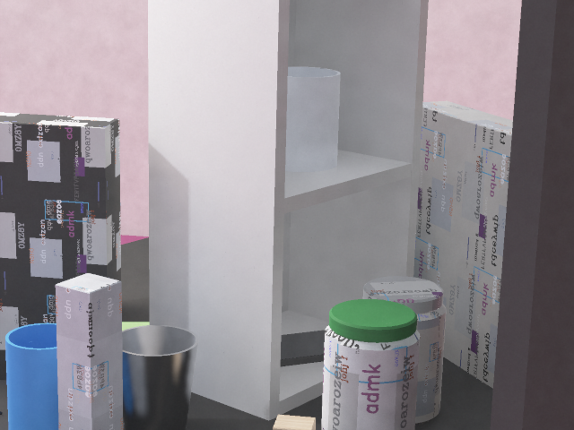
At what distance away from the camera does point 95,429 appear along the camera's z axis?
108.5 centimetres

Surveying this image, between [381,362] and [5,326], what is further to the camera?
[5,326]

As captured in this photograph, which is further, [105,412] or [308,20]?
[308,20]

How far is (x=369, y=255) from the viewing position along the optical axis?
1405mm

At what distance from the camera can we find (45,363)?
1116 millimetres

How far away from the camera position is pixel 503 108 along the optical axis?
445.5 centimetres

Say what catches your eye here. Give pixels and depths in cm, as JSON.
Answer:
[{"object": "mug", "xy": [32, 377], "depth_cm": 111.9}, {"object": "jar", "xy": [370, 366], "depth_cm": 107.4}]

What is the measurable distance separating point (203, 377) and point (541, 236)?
679mm

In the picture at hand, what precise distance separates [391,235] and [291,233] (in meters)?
0.146

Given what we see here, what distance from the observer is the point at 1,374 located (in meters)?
1.305

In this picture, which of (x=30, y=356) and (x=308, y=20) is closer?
(x=30, y=356)

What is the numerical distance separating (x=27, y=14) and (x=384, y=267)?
11.434 ft

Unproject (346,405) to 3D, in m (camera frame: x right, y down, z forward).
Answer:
(0.053, 0.170, 1.091)

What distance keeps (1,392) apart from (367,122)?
49.5cm

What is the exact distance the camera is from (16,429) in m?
1.141

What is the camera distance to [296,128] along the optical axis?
4.190 ft

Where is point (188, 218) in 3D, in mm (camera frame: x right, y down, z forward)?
(-100, 3, 1243)

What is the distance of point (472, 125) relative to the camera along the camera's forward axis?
4.290ft
